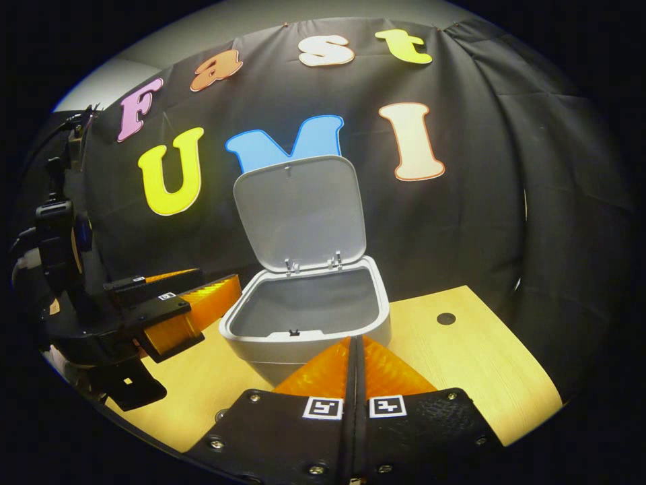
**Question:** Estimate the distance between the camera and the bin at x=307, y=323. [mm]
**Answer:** 422 mm

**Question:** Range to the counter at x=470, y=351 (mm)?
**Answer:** 363 mm

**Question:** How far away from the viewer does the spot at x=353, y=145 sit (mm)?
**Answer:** 576 mm

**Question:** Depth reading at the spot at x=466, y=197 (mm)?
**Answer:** 588 mm

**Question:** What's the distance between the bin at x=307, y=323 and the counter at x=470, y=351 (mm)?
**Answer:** 394 mm

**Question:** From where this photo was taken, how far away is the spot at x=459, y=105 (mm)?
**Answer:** 489 mm

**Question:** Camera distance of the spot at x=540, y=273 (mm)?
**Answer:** 467 mm

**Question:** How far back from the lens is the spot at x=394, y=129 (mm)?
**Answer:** 552 mm

